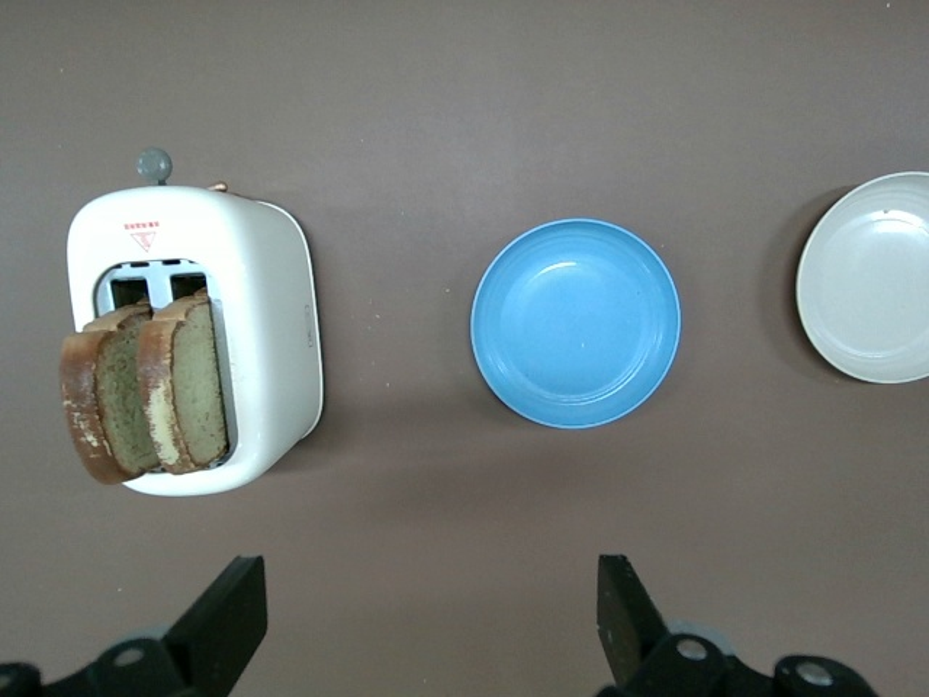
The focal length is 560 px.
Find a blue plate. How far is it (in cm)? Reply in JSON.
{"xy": [576, 321], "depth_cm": 54.7}
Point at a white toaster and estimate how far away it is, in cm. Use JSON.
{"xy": [269, 341], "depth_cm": 41.2}
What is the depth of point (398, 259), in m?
0.54
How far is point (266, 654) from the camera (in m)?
0.60
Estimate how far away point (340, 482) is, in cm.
57.5
